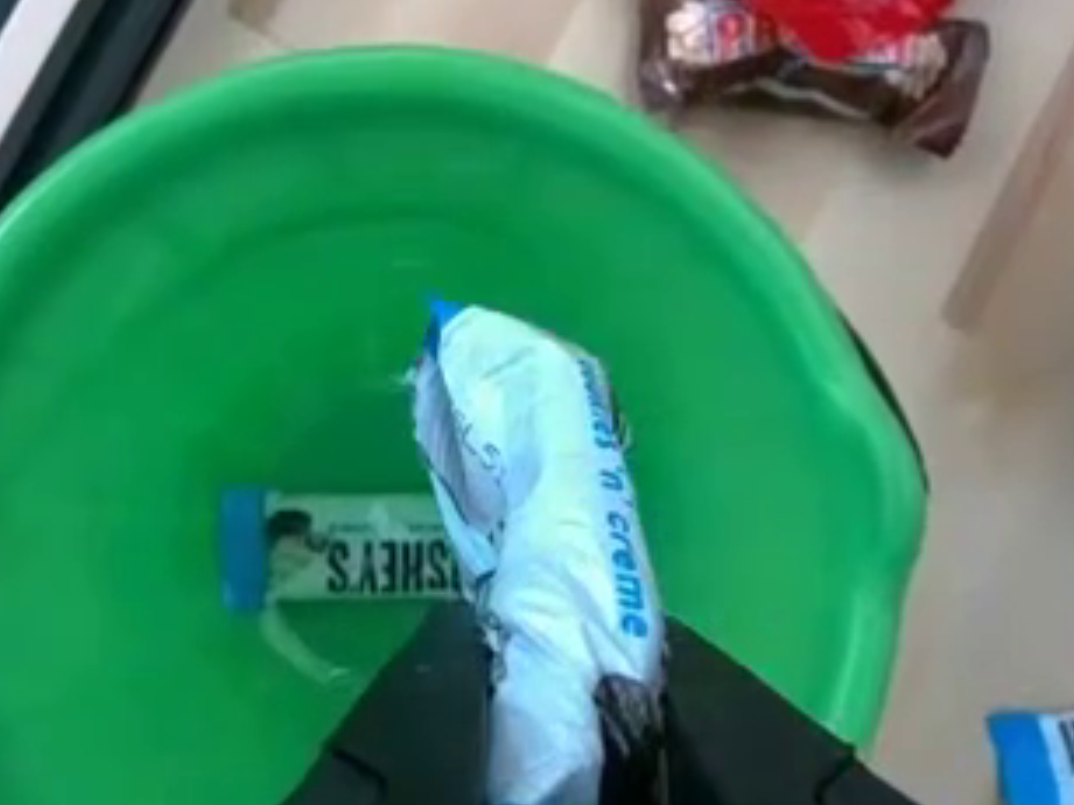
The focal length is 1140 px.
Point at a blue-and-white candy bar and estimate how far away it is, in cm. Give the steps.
Location: (540, 509)
Opposite edges: (492, 685), (661, 658)
Size in the image = sqrt((661 - 492)^2 + (685 - 658)^2) = 171 px
Real size: about 1.4 cm
Distance = focal length * real size / size in the image = 1140 * 1.4 / 171 = 9.3 cm
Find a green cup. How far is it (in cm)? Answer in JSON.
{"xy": [64, 421], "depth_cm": 21.8}
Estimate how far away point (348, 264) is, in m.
0.253
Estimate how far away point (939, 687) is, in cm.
32.1
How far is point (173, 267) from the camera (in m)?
0.219
